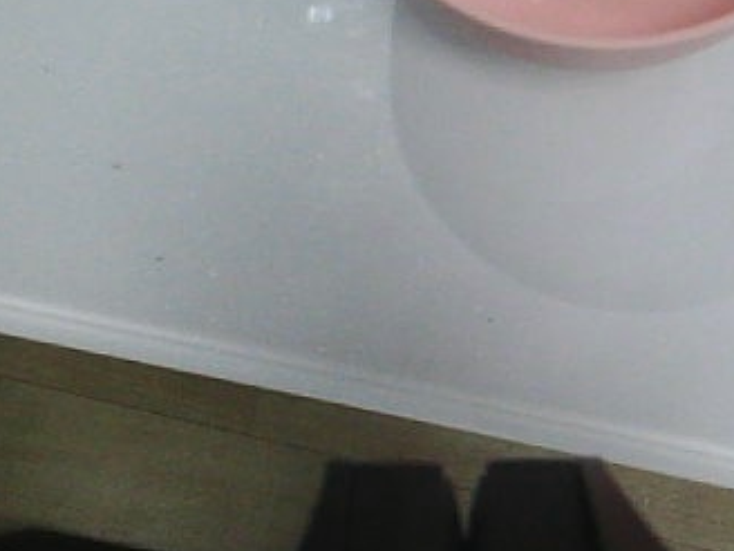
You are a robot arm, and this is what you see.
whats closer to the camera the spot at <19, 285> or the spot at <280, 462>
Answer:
spot at <19, 285>
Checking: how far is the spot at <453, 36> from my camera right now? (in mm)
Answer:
312
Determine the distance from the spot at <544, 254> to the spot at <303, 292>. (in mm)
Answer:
66
